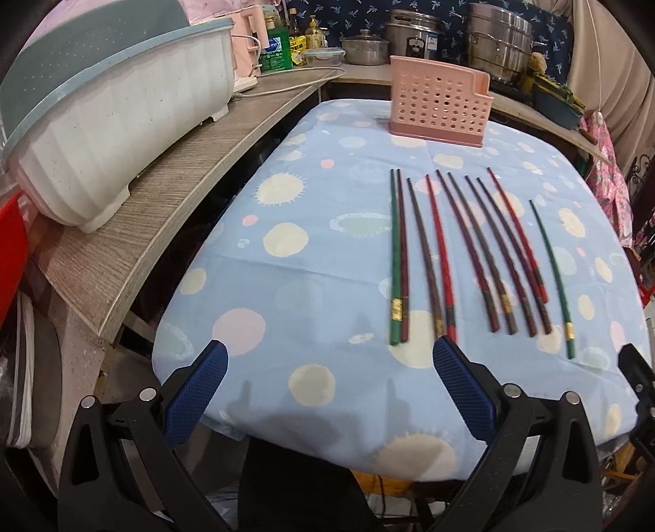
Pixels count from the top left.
Q: Please report the distance between the lens and the surface at (369, 84).
A: About 59.9 cm.
Q: Please report the distance between the lens and the surface at (533, 298).
A: About 19.9 cm.
Q: Please report the distance between the lens and the surface at (126, 350).
A: About 23.5 cm.
Q: Please report the distance between the lens and the surface at (543, 304).
A: About 18.8 cm.
